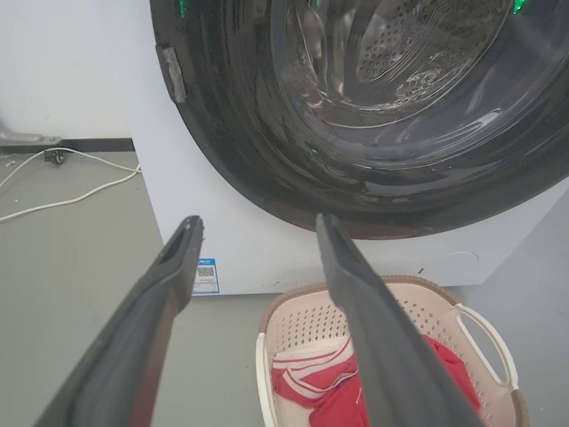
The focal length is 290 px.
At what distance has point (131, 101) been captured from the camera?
28.4 cm

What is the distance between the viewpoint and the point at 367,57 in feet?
1.061

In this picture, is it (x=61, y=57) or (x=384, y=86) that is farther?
(x=61, y=57)

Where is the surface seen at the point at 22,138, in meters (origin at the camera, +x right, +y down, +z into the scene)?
(-0.888, -0.253, 0.894)

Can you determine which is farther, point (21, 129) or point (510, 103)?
point (21, 129)

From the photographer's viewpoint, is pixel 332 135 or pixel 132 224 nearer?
pixel 332 135

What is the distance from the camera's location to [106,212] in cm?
76.8

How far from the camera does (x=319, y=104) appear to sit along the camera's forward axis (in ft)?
1.091

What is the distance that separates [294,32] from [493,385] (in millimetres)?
486

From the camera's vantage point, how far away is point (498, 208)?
0.382m

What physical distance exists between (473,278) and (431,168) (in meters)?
0.361

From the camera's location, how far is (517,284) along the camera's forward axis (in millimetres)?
654

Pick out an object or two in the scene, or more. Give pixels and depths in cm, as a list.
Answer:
- dark skirting strip [96, 145]: 98.0 cm
- white wall [38, 65]: 77.9 cm

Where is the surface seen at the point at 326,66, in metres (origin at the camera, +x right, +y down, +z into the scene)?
(0.046, -0.163, 0.319)

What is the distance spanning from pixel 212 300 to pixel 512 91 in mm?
575

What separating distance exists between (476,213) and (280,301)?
29.0 centimetres

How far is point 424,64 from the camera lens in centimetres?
33.8

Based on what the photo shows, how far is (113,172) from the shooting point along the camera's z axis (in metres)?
0.909
